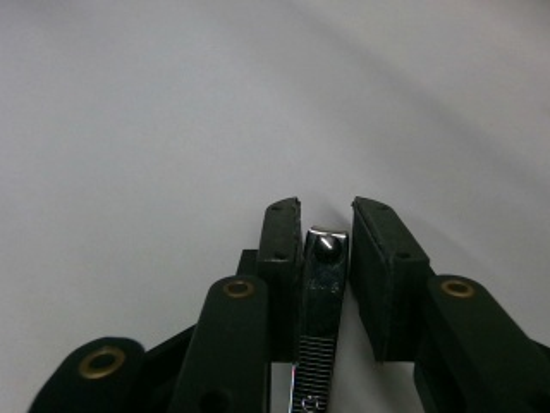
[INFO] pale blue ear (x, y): pale blue ear not visible
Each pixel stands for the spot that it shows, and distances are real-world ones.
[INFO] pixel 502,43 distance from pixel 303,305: 127 mm
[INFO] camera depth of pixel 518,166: 115 mm
